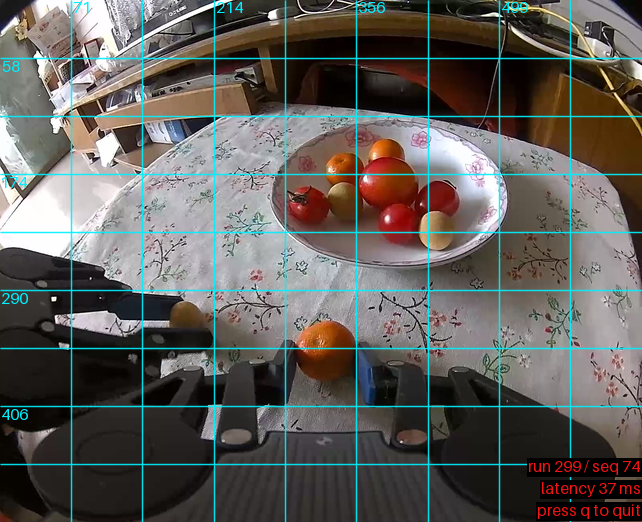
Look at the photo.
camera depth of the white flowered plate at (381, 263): 16 cm
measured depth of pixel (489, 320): 17 cm
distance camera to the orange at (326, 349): 14 cm
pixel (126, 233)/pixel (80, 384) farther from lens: pixel (126, 233)
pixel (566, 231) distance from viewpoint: 19 cm
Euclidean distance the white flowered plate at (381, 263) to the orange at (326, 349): 6 cm
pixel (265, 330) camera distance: 19 cm
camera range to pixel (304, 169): 25 cm
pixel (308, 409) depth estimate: 16 cm
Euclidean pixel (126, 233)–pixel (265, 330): 21 cm
